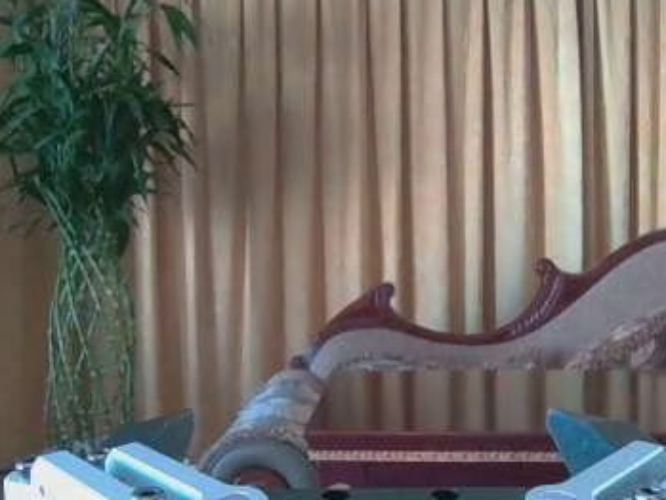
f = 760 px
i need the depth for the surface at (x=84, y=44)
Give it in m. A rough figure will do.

2.7 m

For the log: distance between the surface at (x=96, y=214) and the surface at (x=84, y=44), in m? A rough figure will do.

0.6 m

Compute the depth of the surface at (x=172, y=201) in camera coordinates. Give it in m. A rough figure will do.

3.3 m

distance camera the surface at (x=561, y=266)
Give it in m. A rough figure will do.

3.1 m

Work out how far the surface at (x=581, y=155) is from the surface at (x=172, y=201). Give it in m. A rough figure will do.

1.7 m

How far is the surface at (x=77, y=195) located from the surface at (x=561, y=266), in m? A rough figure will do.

1.9 m

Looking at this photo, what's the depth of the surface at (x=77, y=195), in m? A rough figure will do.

2.5 m

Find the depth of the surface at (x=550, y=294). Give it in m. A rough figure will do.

2.6 m

